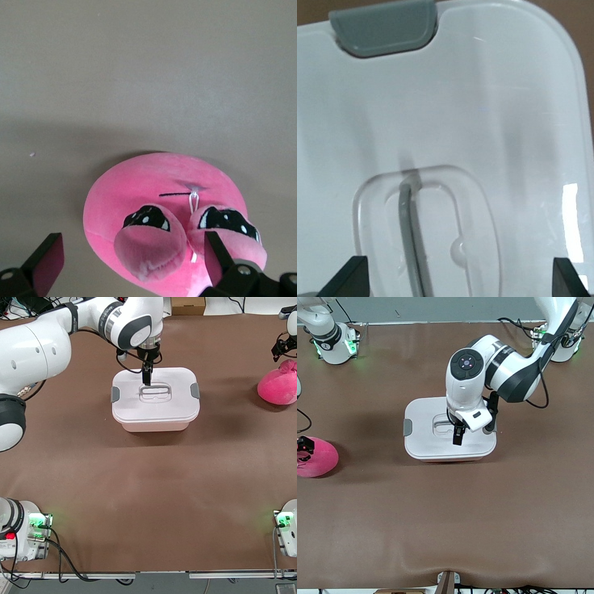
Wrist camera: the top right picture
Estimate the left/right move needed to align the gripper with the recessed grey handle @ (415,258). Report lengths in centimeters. Roughly 4 cm left.
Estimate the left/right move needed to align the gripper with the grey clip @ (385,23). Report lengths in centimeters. Roughly 5 cm left.
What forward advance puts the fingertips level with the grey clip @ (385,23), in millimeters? 33 mm.
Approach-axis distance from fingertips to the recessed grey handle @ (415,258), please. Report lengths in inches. Roughly 2 in.
